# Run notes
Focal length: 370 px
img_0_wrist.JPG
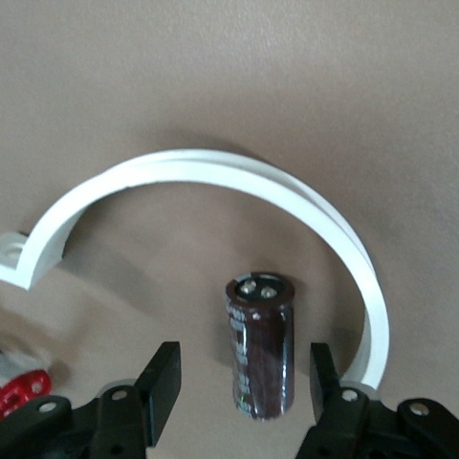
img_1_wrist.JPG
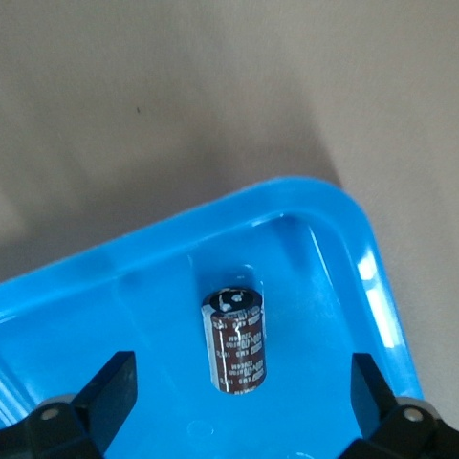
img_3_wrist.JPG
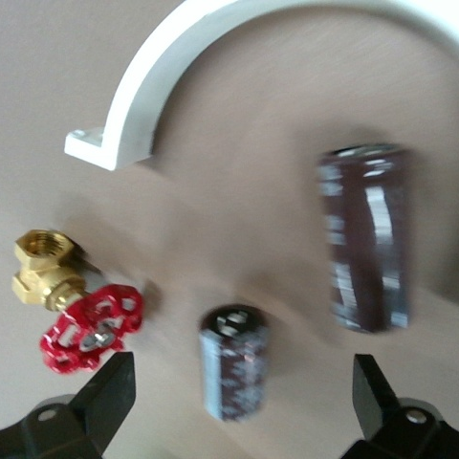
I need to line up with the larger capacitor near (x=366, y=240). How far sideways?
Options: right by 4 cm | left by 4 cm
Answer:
right by 4 cm
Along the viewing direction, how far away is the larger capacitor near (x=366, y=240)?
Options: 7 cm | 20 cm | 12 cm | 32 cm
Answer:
12 cm
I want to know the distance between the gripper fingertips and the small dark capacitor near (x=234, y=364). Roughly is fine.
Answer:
1 cm
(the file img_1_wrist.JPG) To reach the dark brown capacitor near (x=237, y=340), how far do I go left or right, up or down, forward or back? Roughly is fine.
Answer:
Left by 0 cm, up by 1 cm, forward by 1 cm
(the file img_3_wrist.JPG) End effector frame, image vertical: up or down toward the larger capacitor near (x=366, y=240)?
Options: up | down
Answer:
up
